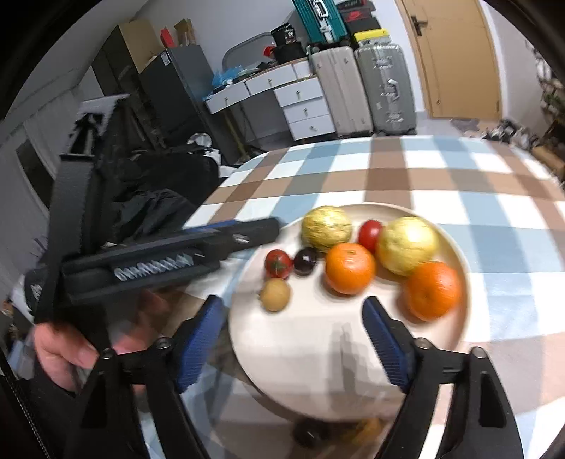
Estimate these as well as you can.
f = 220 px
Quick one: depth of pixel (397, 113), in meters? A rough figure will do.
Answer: Around 1.38 meters.
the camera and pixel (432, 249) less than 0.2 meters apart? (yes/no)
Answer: yes
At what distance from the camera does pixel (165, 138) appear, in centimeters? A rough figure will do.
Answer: 202 centimeters.
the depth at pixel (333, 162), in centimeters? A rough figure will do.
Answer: Close to 38 centimeters.
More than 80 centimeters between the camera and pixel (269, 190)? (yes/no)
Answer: no
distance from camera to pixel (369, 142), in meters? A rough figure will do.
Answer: Pixel (369, 142) sits about 0.40 meters away.
